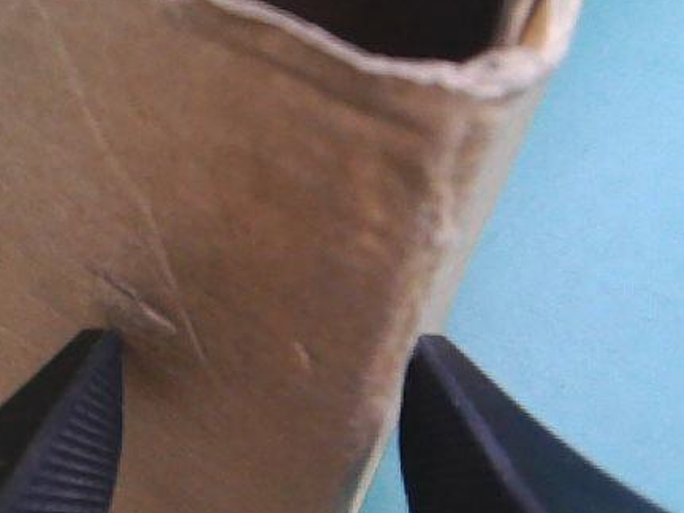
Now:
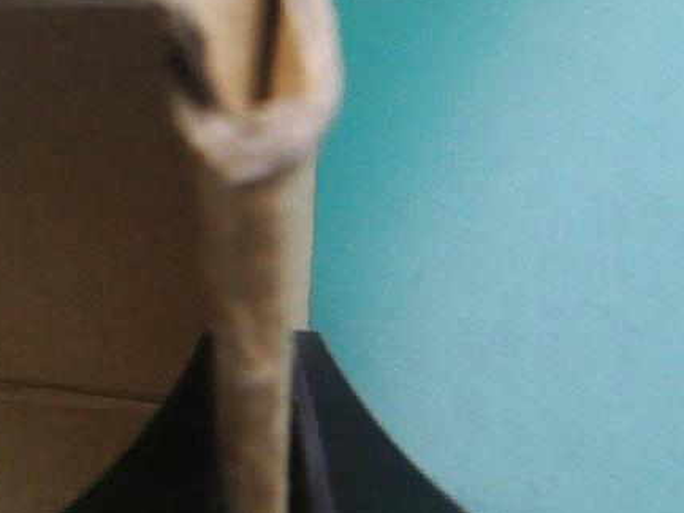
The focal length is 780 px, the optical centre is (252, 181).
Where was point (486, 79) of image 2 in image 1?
[590, 68]
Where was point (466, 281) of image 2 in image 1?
[539, 245]
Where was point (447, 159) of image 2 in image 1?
[540, 134]
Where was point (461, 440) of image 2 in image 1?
[512, 382]
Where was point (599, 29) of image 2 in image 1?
out of view
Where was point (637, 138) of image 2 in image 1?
out of view
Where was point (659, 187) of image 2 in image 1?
out of view
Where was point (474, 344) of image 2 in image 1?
[537, 302]
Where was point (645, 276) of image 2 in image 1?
out of view
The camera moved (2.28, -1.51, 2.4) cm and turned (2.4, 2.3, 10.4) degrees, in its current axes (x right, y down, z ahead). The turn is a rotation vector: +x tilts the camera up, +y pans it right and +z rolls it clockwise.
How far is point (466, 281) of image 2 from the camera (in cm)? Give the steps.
Same point in image 1: (539, 245)
Lens distortion: small
Corrected for the turn = (539, 245) rotated by (-2.4, -2.3, -10.4) degrees = (515, 227)
Shift in y = 227 - 281 = -54 px
Pixels from centre = 227 - 181 = 46 px
Depth = (focal length * move down - pixels from centre * move ahead) / shift = (780 * (-1.51) - 46 * 2.4) / (-54) = (-1177.8 - 110.4) / (-54) = -1288.2 / (-54) = 23.9 cm
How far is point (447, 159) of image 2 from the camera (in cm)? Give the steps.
Same point in image 1: (540, 134)
Lens distortion: small
Corrected for the turn = (540, 134) rotated by (-2.4, -2.3, -10.4) degrees = (494, 119)
Shift in x = 494 - 447 = 47 px
Pixels from centre = 494 - 252 = 242 px
Depth = (focal length * move right - pixels from centre * move ahead) / shift = (780 * 2.28 - 242 * 2.4) / 47 = (1778.4 - 580.8) / 47 = 1197.6 / 47 = 25.5 cm
